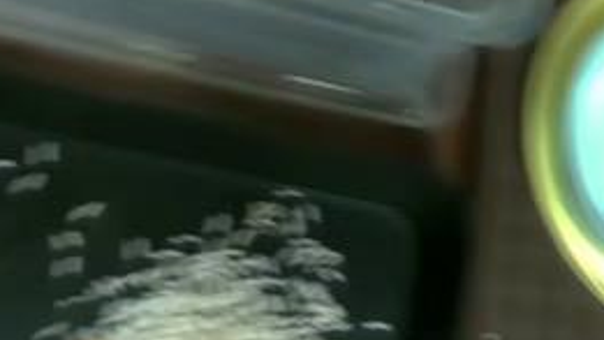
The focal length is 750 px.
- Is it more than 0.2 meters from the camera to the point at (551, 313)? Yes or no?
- Yes
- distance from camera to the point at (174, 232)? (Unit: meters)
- Around 0.294 meters
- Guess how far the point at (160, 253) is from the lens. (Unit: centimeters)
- Around 29.2 centimeters
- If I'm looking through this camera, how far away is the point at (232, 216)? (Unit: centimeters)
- Around 29.9 centimeters
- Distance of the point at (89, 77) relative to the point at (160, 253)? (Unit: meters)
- Around 0.072 meters
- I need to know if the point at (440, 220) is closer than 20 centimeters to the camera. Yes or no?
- No
